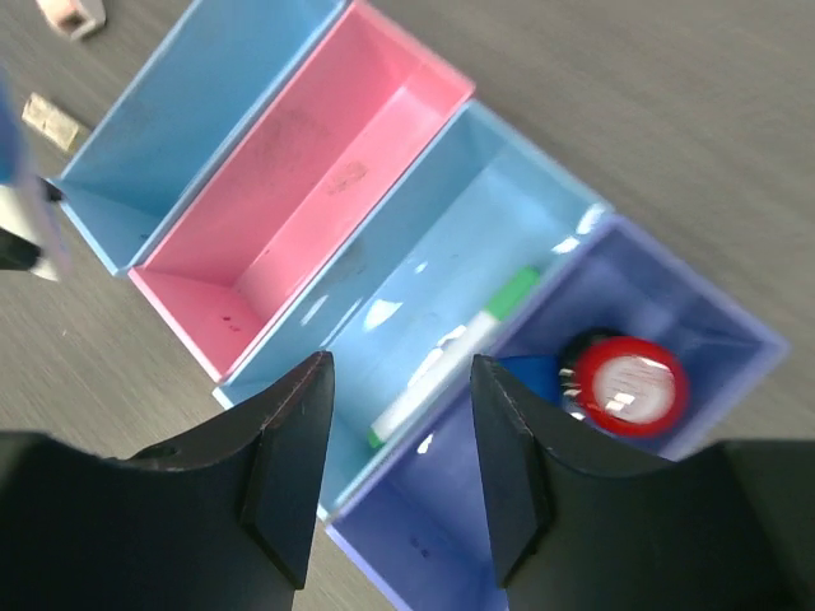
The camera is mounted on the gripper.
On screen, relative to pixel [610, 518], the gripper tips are higher.
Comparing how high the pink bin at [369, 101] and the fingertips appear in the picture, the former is higher.
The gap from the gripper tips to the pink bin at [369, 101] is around 7 in.
